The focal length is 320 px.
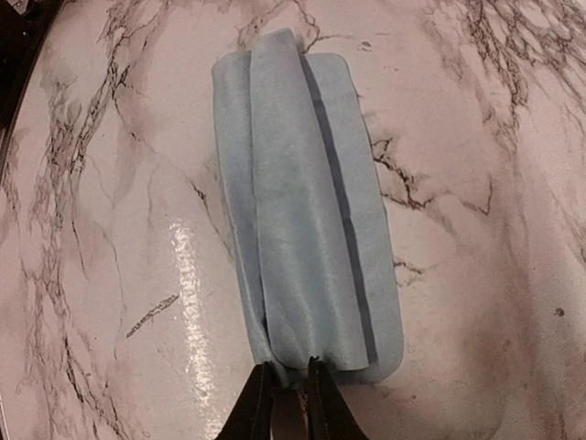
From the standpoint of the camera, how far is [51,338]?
0.114m

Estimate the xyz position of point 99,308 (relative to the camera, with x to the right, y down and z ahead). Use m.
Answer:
(-0.079, 0.038, 0.115)

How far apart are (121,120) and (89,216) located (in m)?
0.052

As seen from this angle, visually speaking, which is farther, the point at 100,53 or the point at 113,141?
the point at 100,53

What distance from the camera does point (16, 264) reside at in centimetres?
12.9

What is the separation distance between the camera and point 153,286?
11.4cm

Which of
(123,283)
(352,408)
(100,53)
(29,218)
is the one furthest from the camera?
(100,53)

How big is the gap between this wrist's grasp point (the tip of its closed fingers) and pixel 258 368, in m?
0.013

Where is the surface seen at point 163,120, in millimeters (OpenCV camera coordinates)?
(-58, -46, 137)

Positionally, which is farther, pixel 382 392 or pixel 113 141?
pixel 113 141

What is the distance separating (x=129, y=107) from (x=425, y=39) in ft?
0.509

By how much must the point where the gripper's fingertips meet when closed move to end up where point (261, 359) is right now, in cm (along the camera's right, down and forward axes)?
(-0.9, -0.5, 0.5)

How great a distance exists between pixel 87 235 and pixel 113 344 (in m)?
0.051

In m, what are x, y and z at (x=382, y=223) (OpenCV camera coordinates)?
(0.034, 0.002, 0.108)

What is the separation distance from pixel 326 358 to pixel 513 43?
7.17 inches

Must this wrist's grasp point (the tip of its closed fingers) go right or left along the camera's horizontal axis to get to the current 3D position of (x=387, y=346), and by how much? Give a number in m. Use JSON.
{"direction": "right", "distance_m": 0.033}

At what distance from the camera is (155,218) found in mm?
122

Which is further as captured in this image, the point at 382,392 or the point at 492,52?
the point at 492,52

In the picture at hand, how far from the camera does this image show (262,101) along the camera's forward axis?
118 millimetres

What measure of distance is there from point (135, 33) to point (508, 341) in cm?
25.4

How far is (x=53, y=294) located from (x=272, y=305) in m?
0.108

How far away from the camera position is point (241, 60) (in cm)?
13.0

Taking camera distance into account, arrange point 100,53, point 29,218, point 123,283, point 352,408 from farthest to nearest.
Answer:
point 100,53 → point 29,218 → point 123,283 → point 352,408

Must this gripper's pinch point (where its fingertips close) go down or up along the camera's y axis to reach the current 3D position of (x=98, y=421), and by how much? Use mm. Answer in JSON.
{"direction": "down", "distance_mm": 35}

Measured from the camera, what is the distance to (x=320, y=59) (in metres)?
0.134

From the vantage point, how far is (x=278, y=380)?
0.312 ft

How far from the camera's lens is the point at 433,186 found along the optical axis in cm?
10.9
